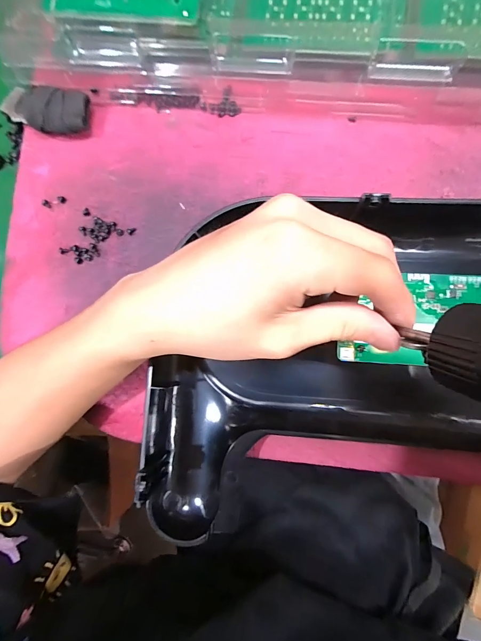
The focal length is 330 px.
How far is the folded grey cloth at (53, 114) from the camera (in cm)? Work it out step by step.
Edges: (16, 106), (91, 116)
Physical size ≈ 5.7 cm
Apparent size = √((91 - 16)² + (116 - 106)²) = 76 px
Distance = focal length · physical size / apparent size = 330 · 5.7 / 76 = 24.8 cm
